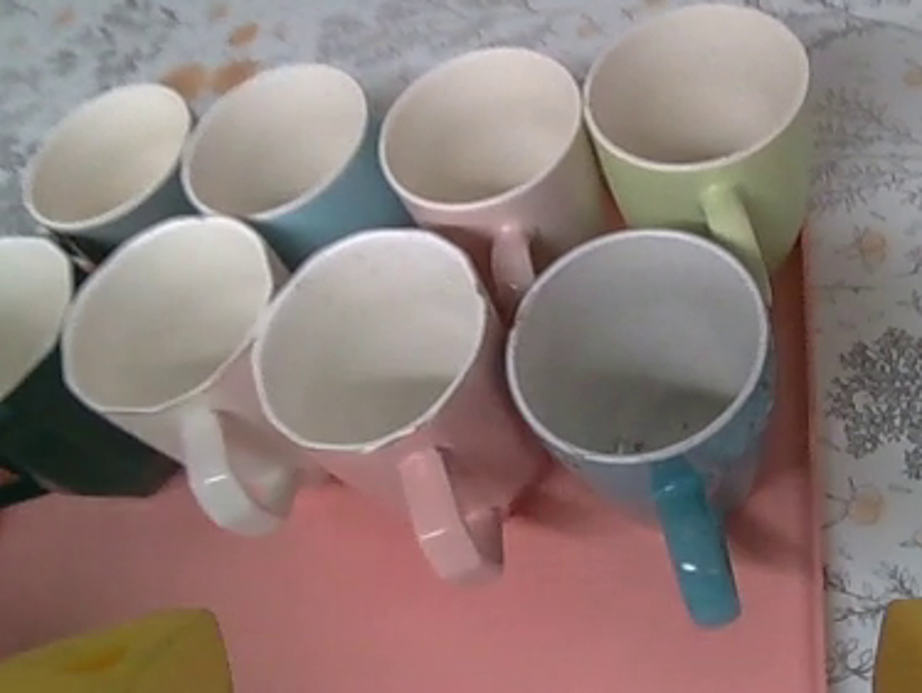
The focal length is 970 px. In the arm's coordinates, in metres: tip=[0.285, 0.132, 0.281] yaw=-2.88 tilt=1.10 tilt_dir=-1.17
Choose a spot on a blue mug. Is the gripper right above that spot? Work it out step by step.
Blue mug: pixel (282, 154)
Where the gripper would land: below the picture
Error right in the picture ≈ -0.164 m
Error up in the picture ≈ 0.275 m
Picture right, in the arm's axes = (cos(yaw), sin(yaw)) = (cos(-2.88), sin(-2.88)) = (-0.966, -0.259)
Picture up, in the arm's axes = (-sin(yaw), cos(yaw)) = (0.259, -0.966)
Move = error right * picture right + error up * picture up = -0.164 * (-0.966, -0.259) + 0.275 * (0.259, -0.966) = (0.230, -0.223) m
Goal = tip + move = (0.285, 0.132) + (0.230, -0.223) = (0.515, -0.091) m
Length of the move = sqrt(0.230^2 + (-0.223)^2) = 0.320 m
Lined up (within 0.02 m)? 0.320 >= 0.02, so no
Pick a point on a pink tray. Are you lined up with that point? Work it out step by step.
Pink tray: pixel (563, 684)
Where the gripper would land: below the picture
Error right in the picture ≈ -0.066 m
Error up in the picture ≈ 0.064 m
Picture right, in the arm's axes = (cos(yaw), sin(yaw)) = (cos(-2.88), sin(-2.88)) = (-0.966, -0.259)
Picture up, in the arm's axes = (-sin(yaw), cos(yaw)) = (0.259, -0.966)
Move = error right * picture right + error up * picture up = -0.066 * (-0.966, -0.259) + 0.064 * (0.259, -0.966) = (0.080, -0.045) m
Goal = tip + move = (0.285, 0.132) + (0.080, -0.045) = (0.365, 0.087) m
Length of the move = sqrt(0.080^2 + (-0.045)^2) = 0.092 m
Lined up (within 0.02 m)? 0.092 >= 0.02, so no
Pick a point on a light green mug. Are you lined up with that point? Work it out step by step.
Light green mug: pixel (698, 124)
Where the gripper would land: below the picture
Error right in the picture ≈ 0.015 m
Error up in the picture ≈ 0.259 m
Picture right, in the arm's axes = (cos(yaw), sin(yaw)) = (cos(-2.88), sin(-2.88)) = (-0.966, -0.259)
Picture up, in the arm's axes = (-sin(yaw), cos(yaw)) = (0.259, -0.966)
Move = error right * picture right + error up * picture up = 0.015 * (-0.966, -0.259) + 0.259 * (0.259, -0.966) = (0.053, -0.254) m
Goal = tip + move = (0.285, 0.132) + (0.053, -0.254) = (0.338, -0.122) m
Length of the move = sqrt(0.053^2 + (-0.254)^2) = 0.259 m
Lined up (within 0.02 m)? 0.259 >= 0.02, so no
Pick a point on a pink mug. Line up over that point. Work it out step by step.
Pink mug: pixel (380, 344)
Where the gripper would land: below the picture
Error right in the picture ≈ -0.111 m
Error up in the picture ≈ 0.169 m
Picture right, in the arm's axes = (cos(yaw), sin(yaw)) = (cos(-2.88), sin(-2.88)) = (-0.966, -0.259)
Picture up, in the arm's axes = (-sin(yaw), cos(yaw)) = (0.259, -0.966)
Move = error right * picture right + error up * picture up = -0.111 * (-0.966, -0.259) + 0.169 * (0.259, -0.966) = (0.151, -0.135) m
Goal = tip + move = (0.285, 0.132) + (0.151, -0.135) = (0.436, -0.003) m
Length of the move = sqrt(0.151^2 + (-0.135)^2) = 0.203 m
Lined up before the move (within 0.02 m)? 0.203 >= 0.02, so no
